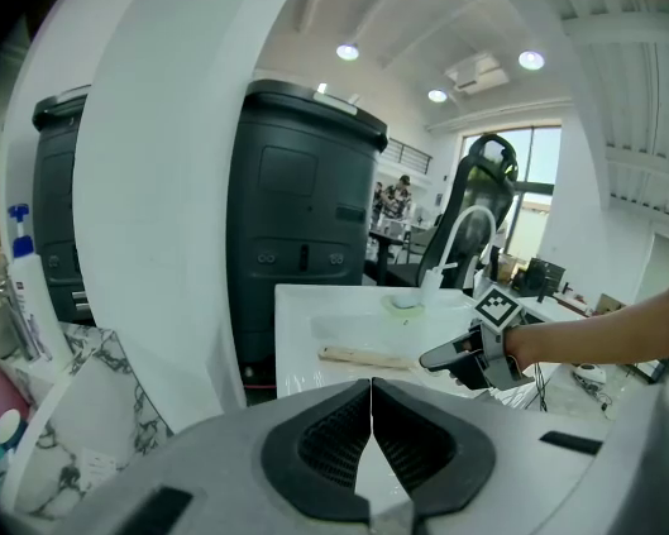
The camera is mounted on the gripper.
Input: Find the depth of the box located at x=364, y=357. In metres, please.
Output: 0.347 metres
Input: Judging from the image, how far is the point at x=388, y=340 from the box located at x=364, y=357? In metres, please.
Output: 0.138 metres
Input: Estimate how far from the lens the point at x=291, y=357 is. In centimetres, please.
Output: 32.3 centimetres
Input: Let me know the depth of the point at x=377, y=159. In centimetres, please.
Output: 65.2 centimetres
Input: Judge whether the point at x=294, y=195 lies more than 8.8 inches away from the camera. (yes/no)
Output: Yes
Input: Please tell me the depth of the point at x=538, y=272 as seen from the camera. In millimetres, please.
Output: 2415 millimetres
